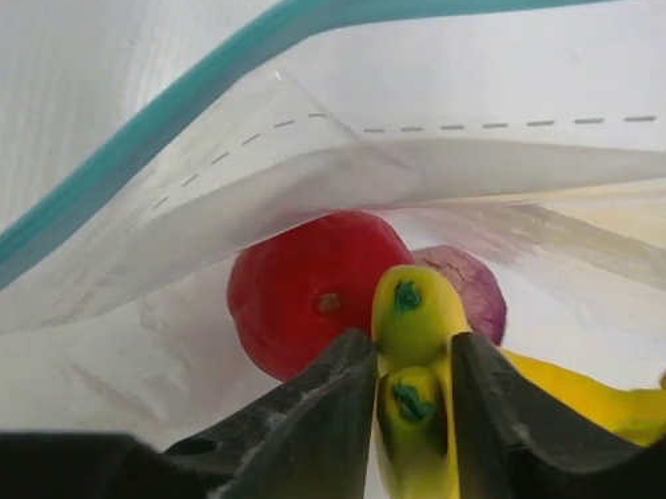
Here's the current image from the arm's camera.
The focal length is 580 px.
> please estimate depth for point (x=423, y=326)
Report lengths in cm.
Its depth is about 13.1 centimeters.
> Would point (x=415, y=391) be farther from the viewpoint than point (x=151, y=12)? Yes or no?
No
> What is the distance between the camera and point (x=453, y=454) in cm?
That's 12.5 centimeters.
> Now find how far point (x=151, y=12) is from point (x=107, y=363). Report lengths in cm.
Best guess: 16.7 centimeters.
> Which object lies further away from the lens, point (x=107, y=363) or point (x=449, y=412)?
That would be point (x=107, y=363).
